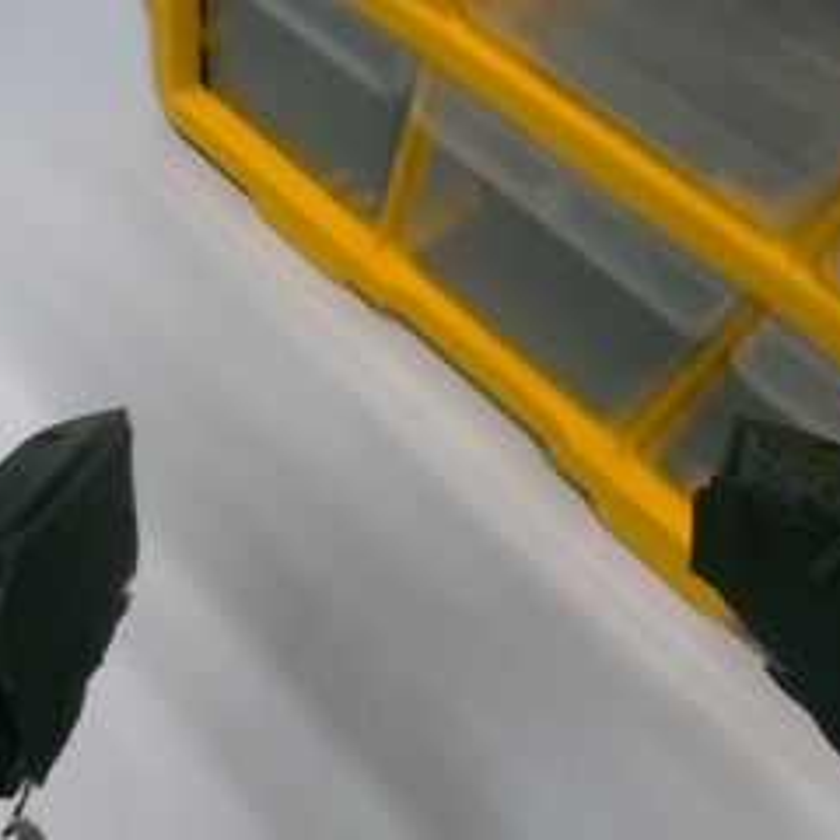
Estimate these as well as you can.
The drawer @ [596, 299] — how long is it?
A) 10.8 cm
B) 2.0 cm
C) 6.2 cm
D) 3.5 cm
A)
